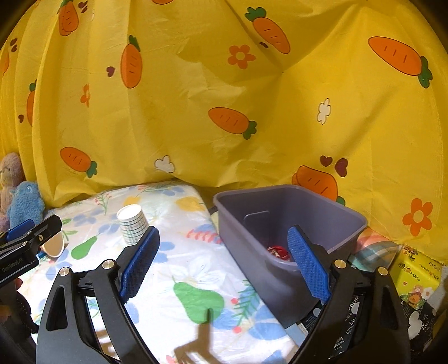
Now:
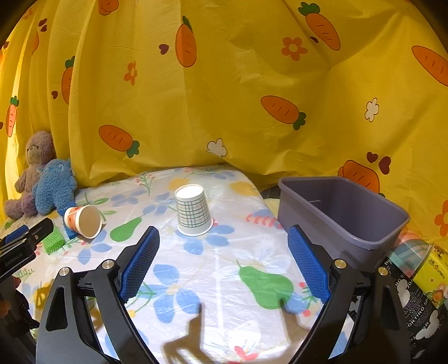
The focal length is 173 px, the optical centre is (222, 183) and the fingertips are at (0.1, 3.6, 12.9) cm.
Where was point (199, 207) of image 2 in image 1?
[138, 227]
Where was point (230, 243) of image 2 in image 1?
[169, 260]
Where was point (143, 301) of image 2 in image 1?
[94, 311]
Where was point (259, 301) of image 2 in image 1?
[190, 316]
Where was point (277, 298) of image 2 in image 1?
[207, 313]
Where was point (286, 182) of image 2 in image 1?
[221, 197]
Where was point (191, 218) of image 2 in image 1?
[132, 237]
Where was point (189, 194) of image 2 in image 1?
[128, 215]
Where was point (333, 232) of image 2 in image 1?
[255, 250]
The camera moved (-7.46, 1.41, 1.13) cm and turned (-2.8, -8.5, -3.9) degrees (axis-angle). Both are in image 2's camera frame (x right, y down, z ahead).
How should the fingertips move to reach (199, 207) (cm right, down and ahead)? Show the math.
Match in image 1: (138, 227)
Lens distortion: too large to triangulate
Depth ≈ 29.1 cm
Right of the camera ≈ -3.9 cm
Down from the camera ≈ 4.2 cm
From the fingertips = (right, down, depth) - fingertips = (-3.9, 4.2, 29.1) - (0.1, 3.6, 12.9) = (-4.0, 0.6, 16.2) cm
Between the fingers? no
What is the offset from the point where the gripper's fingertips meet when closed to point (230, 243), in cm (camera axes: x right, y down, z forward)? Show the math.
Match in image 1: (169, 260)
Lens distortion: too large to triangulate
Depth ≈ 28.0 cm
Right of the camera ≈ 1.3 cm
Down from the camera ≈ 10.2 cm
From the fingertips = (right, down, depth) - fingertips = (1.3, 10.2, 28.0) - (0.1, 3.6, 12.9) = (1.2, 6.6, 15.1) cm
Between the fingers? no
